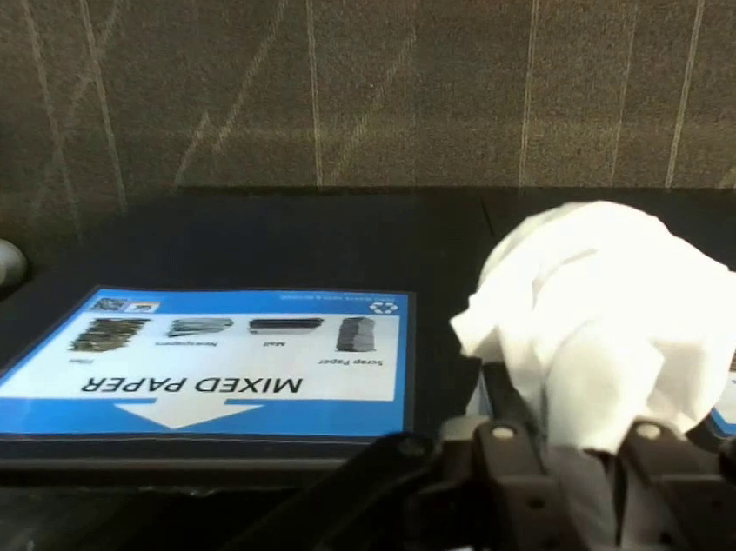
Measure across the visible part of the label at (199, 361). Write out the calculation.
Actual span ≈ 28.0 cm
Edge pixels: (19, 361), (407, 363)
Span in pixels = √((407 − 19)² + (363 − 361)²) = 388 px
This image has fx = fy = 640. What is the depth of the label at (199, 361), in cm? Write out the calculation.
Depth = focal length × actual span ÷ span in pixels = 640 × 28.0 ÷ 388 = 46.2 cm
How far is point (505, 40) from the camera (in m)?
0.860
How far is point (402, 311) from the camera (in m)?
0.547
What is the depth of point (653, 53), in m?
0.866
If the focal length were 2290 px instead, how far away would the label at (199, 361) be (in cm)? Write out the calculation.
Depth = focal length × actual span ÷ span in pixels = 2290 × 28.0 ÷ 388 = 165.3 cm
